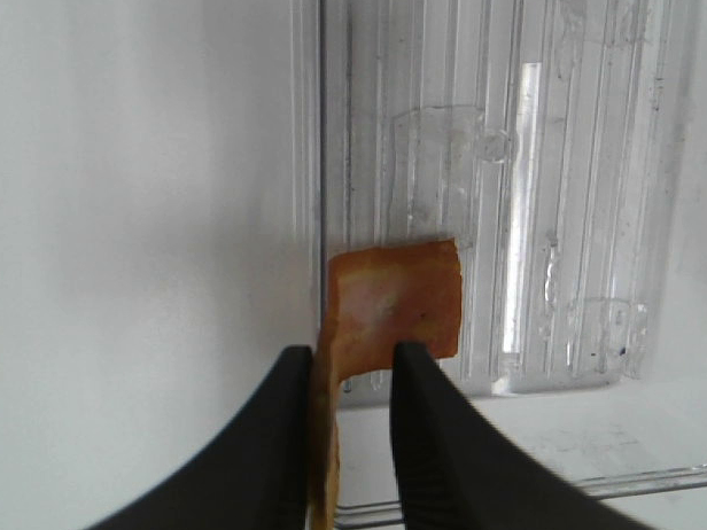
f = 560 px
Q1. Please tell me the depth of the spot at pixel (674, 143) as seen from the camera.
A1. 20.1 centimetres

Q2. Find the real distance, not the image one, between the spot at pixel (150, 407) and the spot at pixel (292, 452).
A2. 10.2 centimetres

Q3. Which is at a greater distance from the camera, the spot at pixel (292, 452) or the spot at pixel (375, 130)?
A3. The spot at pixel (375, 130)

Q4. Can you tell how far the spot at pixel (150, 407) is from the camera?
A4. 19.0 centimetres

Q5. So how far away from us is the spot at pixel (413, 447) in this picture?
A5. 11.8 centimetres

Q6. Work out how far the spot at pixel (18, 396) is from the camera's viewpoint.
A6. 18.0 centimetres

